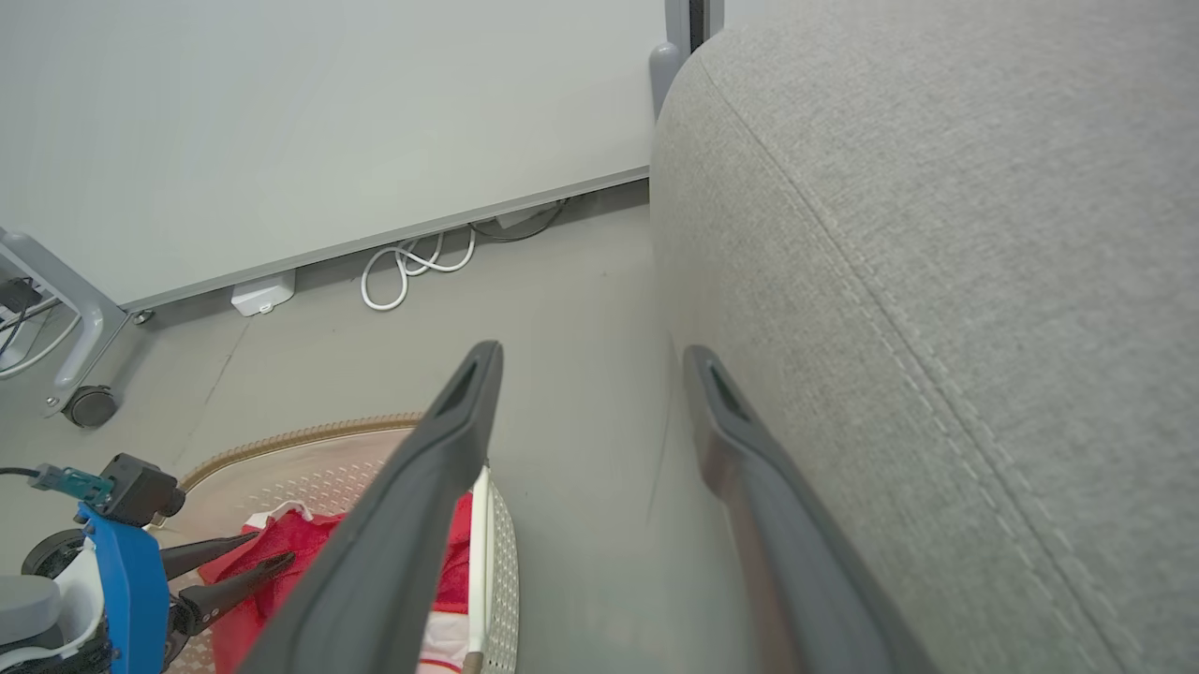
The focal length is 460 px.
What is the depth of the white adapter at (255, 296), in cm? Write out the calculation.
Real span ≈ 10.2 cm
Edge pixels: (231, 303), (294, 287)
Apparent span = √((294 − 231)² + (303 − 287)²) = 65 px
Distance from the camera = focal length × real span / apparent span = 460 × 10.2 / 65 = 72.2 cm
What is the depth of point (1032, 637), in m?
0.093
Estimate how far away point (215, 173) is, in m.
0.604
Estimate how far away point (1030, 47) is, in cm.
17.7
